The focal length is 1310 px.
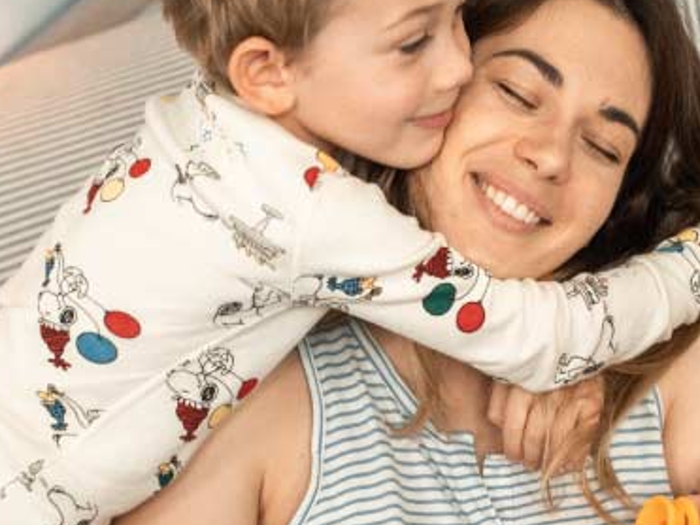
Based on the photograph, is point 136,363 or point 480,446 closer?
point 136,363

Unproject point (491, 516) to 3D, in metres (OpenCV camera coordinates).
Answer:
(0.14, 0.26, 1.33)

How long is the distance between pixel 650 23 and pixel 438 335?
48cm

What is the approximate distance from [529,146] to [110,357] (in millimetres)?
432

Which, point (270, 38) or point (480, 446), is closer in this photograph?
point (270, 38)

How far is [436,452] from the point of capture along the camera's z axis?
134 cm

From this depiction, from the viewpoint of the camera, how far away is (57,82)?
1.79m

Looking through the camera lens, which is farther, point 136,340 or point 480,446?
point 480,446

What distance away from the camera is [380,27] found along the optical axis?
107 centimetres

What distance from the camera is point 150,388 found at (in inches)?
43.7

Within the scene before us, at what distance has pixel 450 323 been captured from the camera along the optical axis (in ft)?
3.65

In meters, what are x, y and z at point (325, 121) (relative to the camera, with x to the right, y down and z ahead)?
(-0.02, -0.12, 1.13)

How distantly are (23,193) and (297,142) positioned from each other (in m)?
0.69

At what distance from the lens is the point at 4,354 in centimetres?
115

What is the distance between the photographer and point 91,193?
45.8 inches

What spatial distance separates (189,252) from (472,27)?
1.53 ft

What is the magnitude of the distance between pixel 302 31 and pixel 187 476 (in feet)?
1.40

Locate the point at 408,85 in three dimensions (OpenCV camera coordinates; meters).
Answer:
(0.05, -0.15, 1.11)

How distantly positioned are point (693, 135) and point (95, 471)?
74 centimetres

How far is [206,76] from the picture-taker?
1167mm

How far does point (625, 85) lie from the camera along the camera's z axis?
1.31 metres
